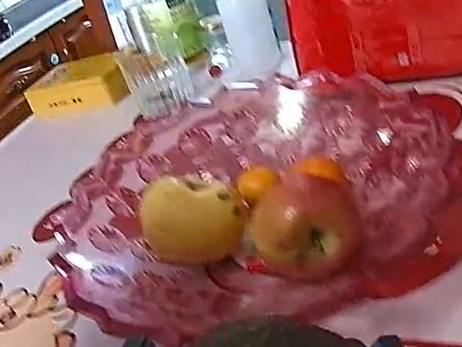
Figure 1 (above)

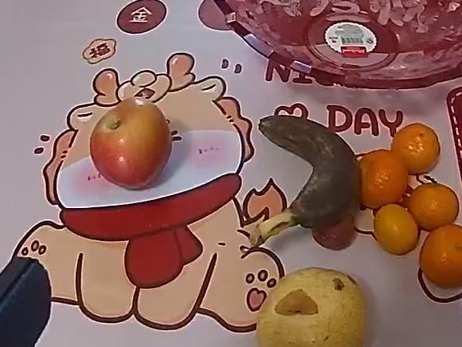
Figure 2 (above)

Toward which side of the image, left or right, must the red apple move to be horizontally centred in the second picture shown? Right.
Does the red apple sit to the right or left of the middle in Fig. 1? Right.
